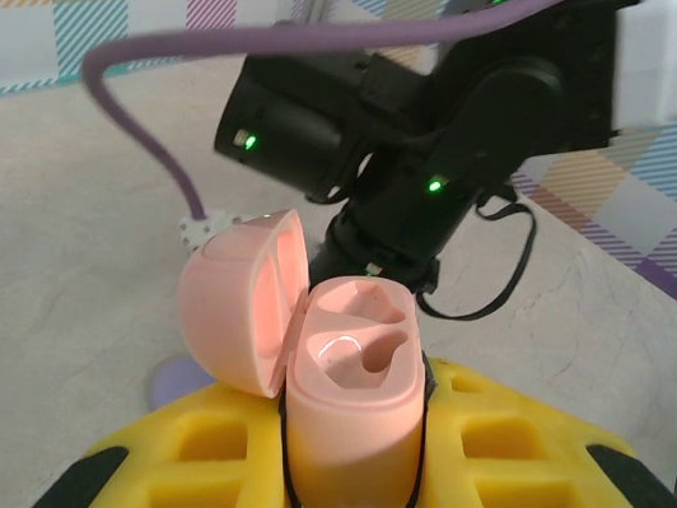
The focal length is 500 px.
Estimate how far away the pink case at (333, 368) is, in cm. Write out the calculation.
Real span ≈ 4.7 cm
Edges: (231, 229), (414, 478)
Apparent span = √((414 - 231)² + (478 - 229)²) = 309 px
Distance from the camera = focal length · real span / apparent span = 500 · 4.7 / 309 = 7.6 cm
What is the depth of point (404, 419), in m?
0.07
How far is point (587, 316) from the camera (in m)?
0.54
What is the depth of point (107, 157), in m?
0.50
